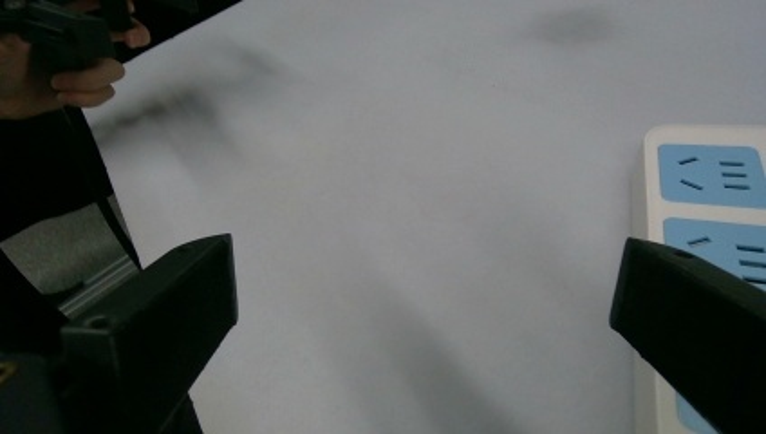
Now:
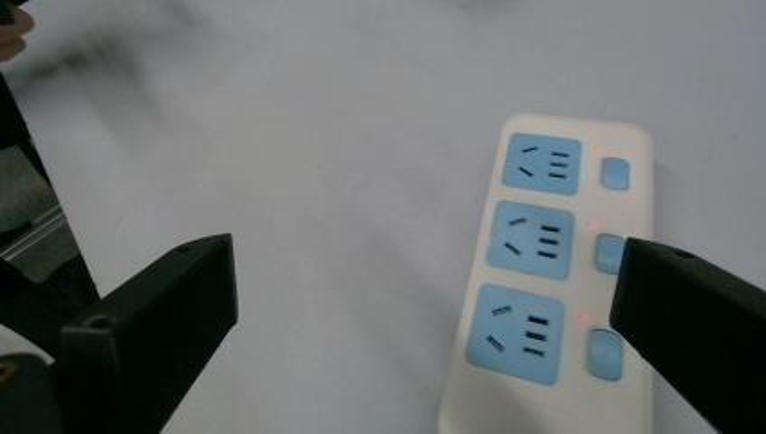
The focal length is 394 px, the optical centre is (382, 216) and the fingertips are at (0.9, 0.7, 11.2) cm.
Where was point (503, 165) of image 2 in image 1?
[658, 179]
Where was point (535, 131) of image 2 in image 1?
[689, 141]
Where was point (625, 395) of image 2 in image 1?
out of view
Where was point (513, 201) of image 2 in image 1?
[685, 218]
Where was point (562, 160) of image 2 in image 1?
[737, 169]
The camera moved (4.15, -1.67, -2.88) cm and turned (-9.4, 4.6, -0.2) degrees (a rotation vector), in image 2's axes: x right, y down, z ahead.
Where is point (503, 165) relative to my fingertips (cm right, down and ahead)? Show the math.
In image 1: (658, 179)
Lens distortion: small
With the camera's turn undone = (658, 179) rotated by (9.4, -4.6, 0.2) degrees = (620, 117)
Shift in x = 620 - 503 = 117 px
Pixels from centre = 620 - 382 = 238 px
Depth = (focal length · move right - pixels from centre · move ahead) / shift = (394 · 4.15 - 238 · (-2.88)) / 117 = (1635.1 - (-685.44)) / 117 = 2320.54 / 117 = 19.8 cm
Right of the camera = (x - centre x) · depth / focal length = (503 - 382) · 19.8 / 394 = 6.1 cm
Down from the camera = (y - centre y) · depth / focal length = (165 - 216) · 19.8 / 394 = -2.6 cm
Offset = (right, down, depth) - fingertips = (6.1, -2.6, 19.8) - (0.9, 0.7, 11.2) = (5.2, -3.3, 8.6) cm
Between the fingers? no
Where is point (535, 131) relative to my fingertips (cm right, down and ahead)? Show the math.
In image 1: (689, 141)
Lens distortion: small
With the camera's turn undone = (689, 141) rotated by (9.4, -4.6, 0.2) degrees = (653, 79)
Shift in x = 653 - 535 = 118 px
Pixels from centre = 653 - 382 = 271 px
Depth = (focal length · move right - pixels from centre · move ahead) / shift = (394 · 4.15 - 271 · (-2.88)) / 118 = (1635.1 - (-780.48)) / 118 = 2415.58 / 118 = 20.5 cm
Right of the camera = (x - centre x) · depth / focal length = (535 - 382) · 20.5 / 394 = 8.0 cm
Down from the camera = (y - centre y) · depth / focal length = (131 - 216) · 20.5 / 394 = -4.4 cm
Offset = (right, down, depth) - fingertips = (8.0, -4.4, 20.5) - (0.9, 0.7, 11.2) = (7.1, -5.1, 9.3) cm
Between the fingers? no
